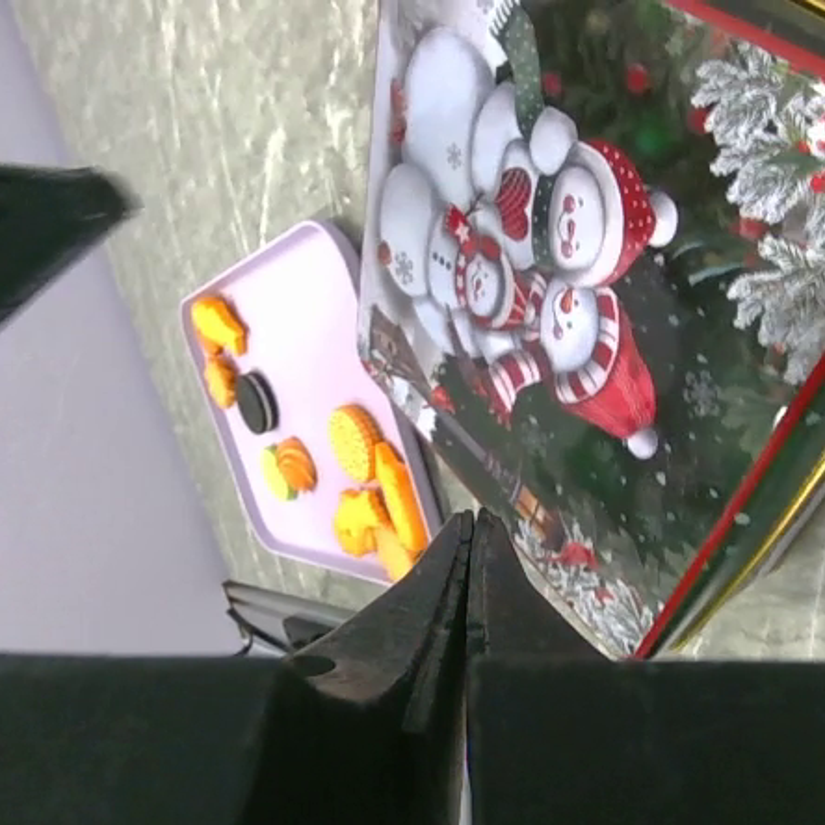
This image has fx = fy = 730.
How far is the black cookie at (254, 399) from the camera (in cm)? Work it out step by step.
True span ~ 4.5 cm
Opposite edges: (246, 374), (266, 432)
Span in pixels = sqrt((266 - 246)**2 + (432 - 374)**2) = 61 px
Depth = focal length * true span / span in pixels = 730 * 4.5 / 61 = 53.9 cm
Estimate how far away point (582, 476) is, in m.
0.207
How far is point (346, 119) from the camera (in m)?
0.352
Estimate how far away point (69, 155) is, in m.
0.753
